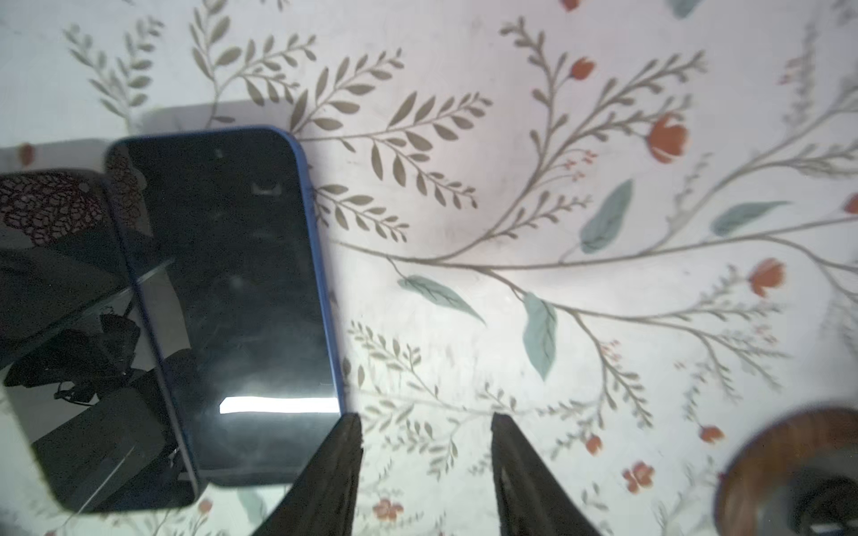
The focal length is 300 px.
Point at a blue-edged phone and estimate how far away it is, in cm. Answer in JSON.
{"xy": [216, 194], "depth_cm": 11.0}
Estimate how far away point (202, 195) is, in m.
0.11
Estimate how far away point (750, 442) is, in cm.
14.6
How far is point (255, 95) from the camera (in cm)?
11.1
